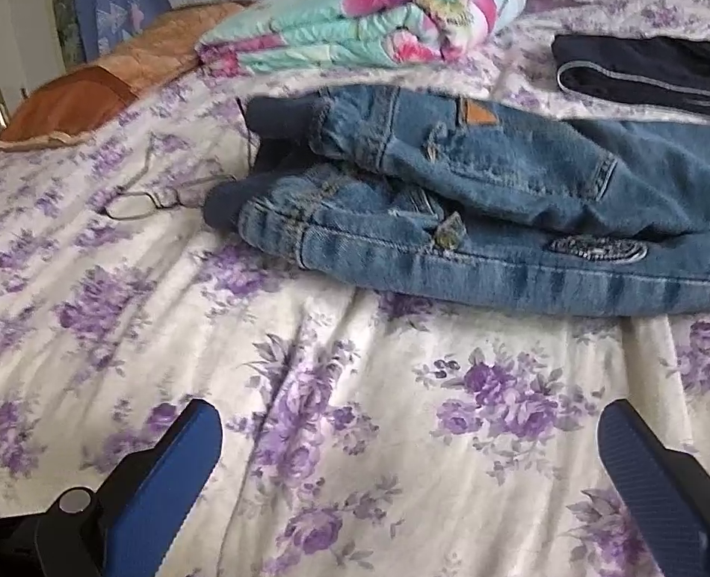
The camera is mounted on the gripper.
Does the camera see the bed near (413, 460) at a greater distance than the spot at pixel (48, 138)? -> No
The spot at pixel (584, 42) — depth, in inches? Roughly is fine. Answer in a sentence. -> I'd say 18 inches.
Next: the spot at pixel (562, 65) or the spot at pixel (235, 462), which is closer to the camera? Tell me briefly. -> Looks like the spot at pixel (235, 462).
Estimate the camera's range to the spot at pixel (456, 282). I need it in inches. Roughly is fine. Tell me briefly. -> Roughly 7 inches.
How far does the spot at pixel (235, 462) sit from the bed near (413, 460), in inches? Roughly is fine. Tell me briefly. -> Just about 3 inches.
Distance between the spot at pixel (380, 572) and the spot at pixel (456, 282) please
I need it in inches. Roughly is fine. Tell me briefly. -> Straight line: 4 inches.
The spot at pixel (491, 344) from the spot at pixel (584, 42), distance, in inches? Roughly is fine. Tell me briefly. -> About 19 inches, straight-line.
